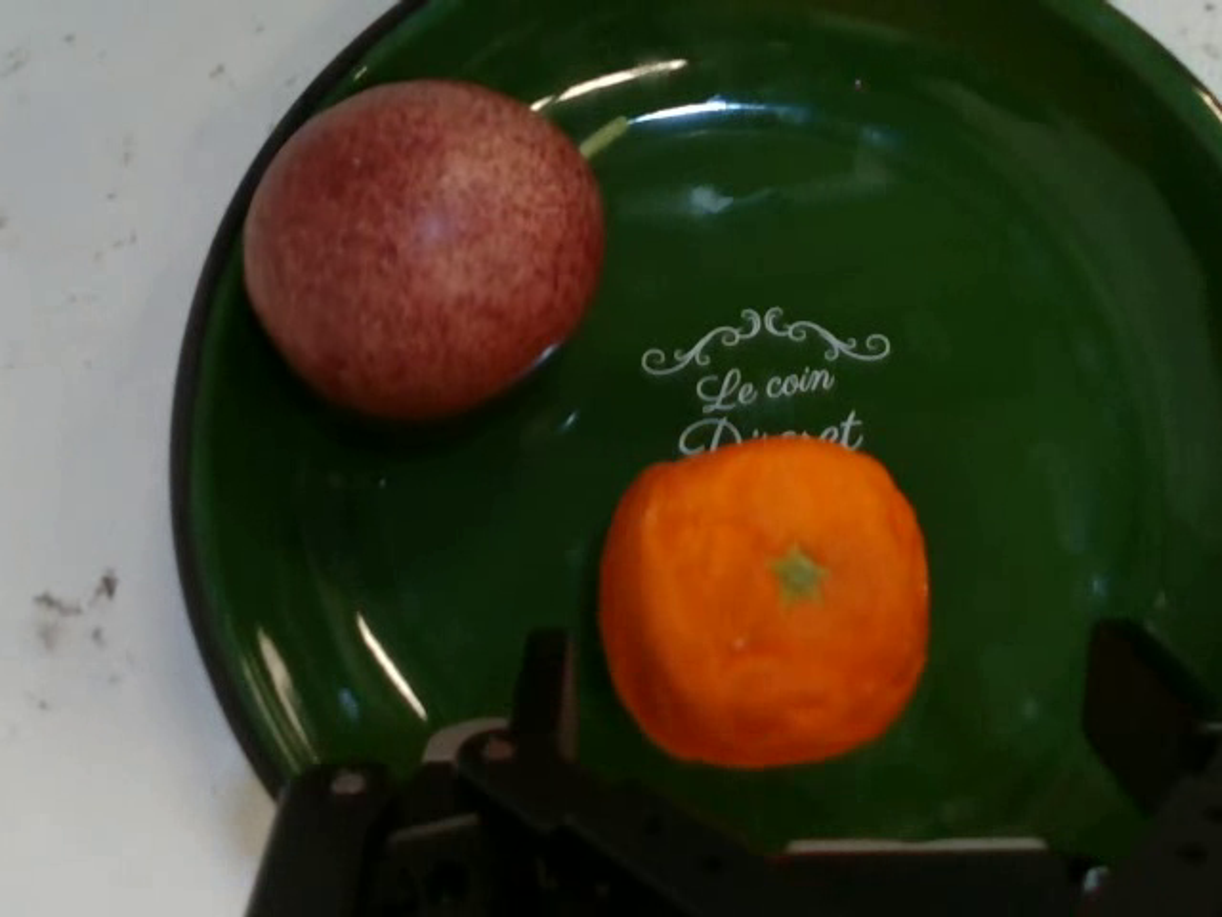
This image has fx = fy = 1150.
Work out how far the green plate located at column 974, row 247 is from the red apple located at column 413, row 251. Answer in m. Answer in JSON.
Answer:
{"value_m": 0.132}
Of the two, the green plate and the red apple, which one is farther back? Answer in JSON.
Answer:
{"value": "green plate"}
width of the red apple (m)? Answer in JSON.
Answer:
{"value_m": 0.065}
